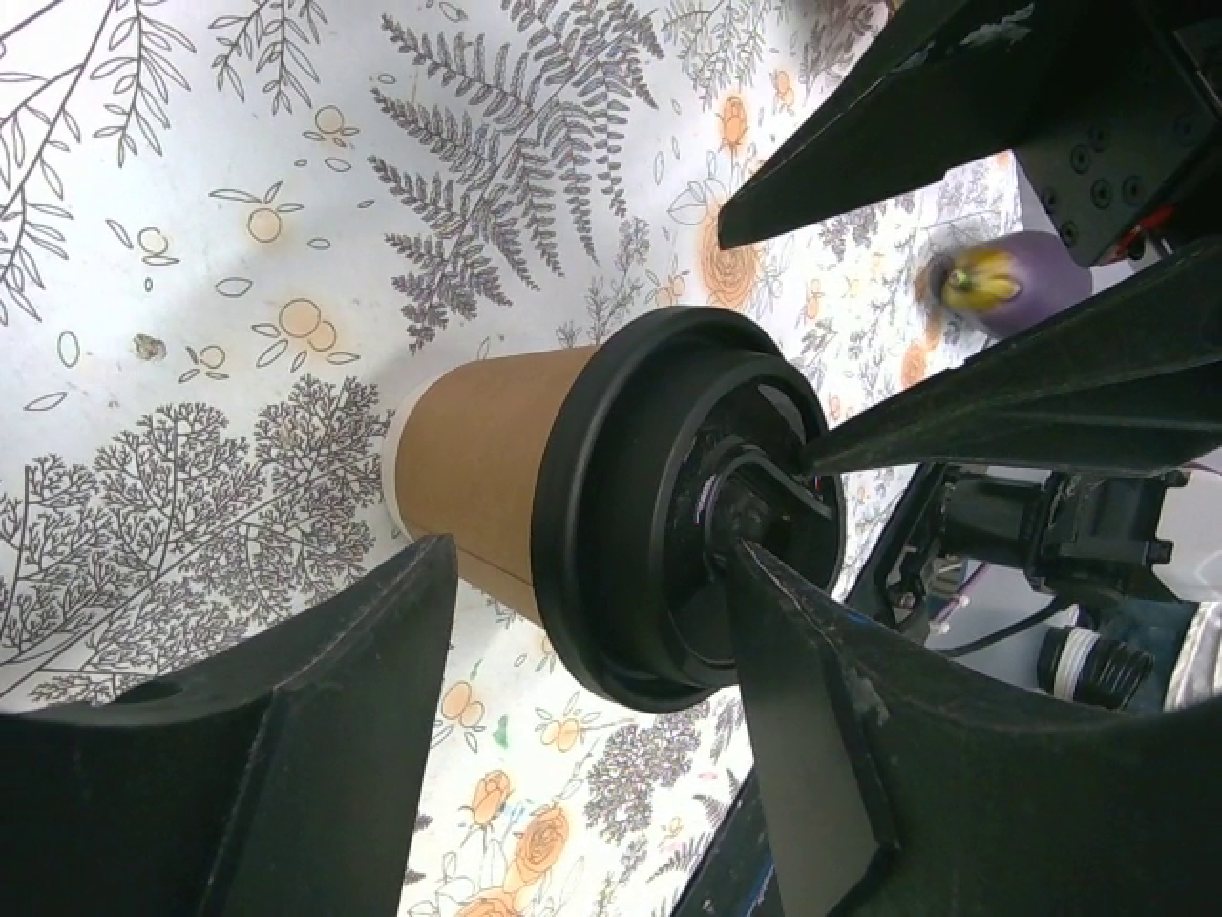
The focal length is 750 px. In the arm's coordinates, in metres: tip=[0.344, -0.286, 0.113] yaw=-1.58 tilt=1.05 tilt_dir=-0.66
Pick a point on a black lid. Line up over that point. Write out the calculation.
Black lid: at (684, 425)
Going straight down, the gripper lands at: (589, 555)
Error right in the picture ≈ 0.004 m
Error up in the picture ≈ 0.027 m
Picture right, in the arm's axes = (cos(yaw), sin(yaw)) = (cos(-1.58), sin(-1.58)) = (-0.009, -1.000)
Picture up, in the arm's axes = (-sin(yaw), cos(yaw)) = (1.000, -0.009)
Move = error right × picture right + error up × picture up = 0.004 × (-0.009, -1.000) + 0.027 × (1.000, -0.009) = (0.027, -0.004) m
New position = tip + move = (0.344, -0.286) + (0.027, -0.004) = (0.371, -0.290) m
Length of the move = √(0.027² + (-0.004)²) = 0.027 m
Already lined up (within 0.02 m)? 0.027 ≥ 0.02, so no
